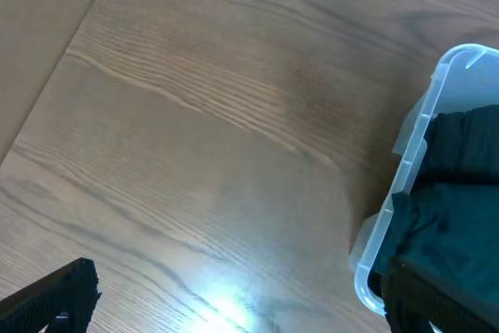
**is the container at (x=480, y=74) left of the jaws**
no

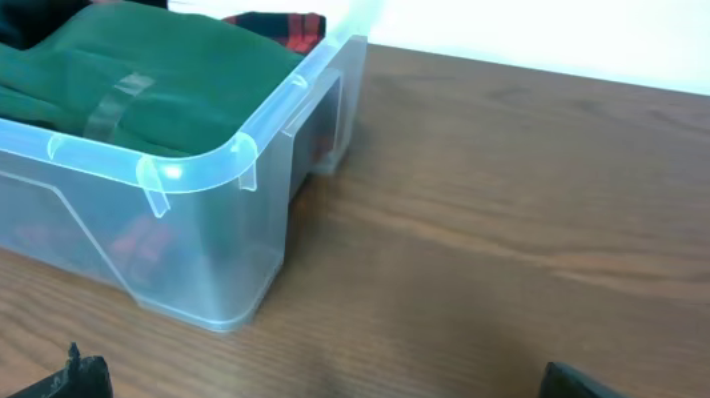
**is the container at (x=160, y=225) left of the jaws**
yes

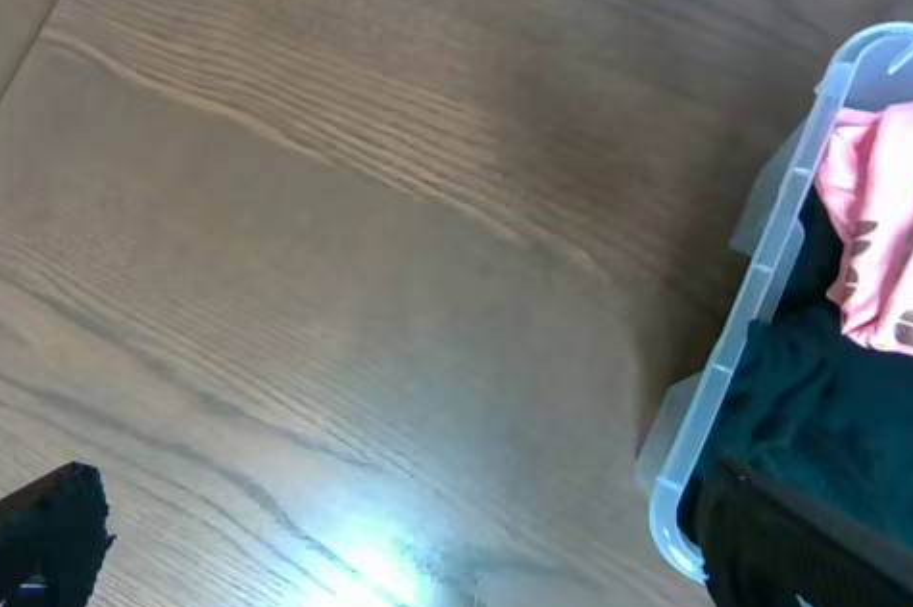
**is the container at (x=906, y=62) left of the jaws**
no

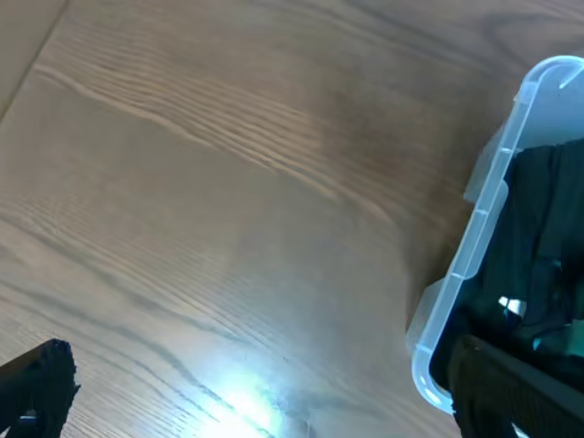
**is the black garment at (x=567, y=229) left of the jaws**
no

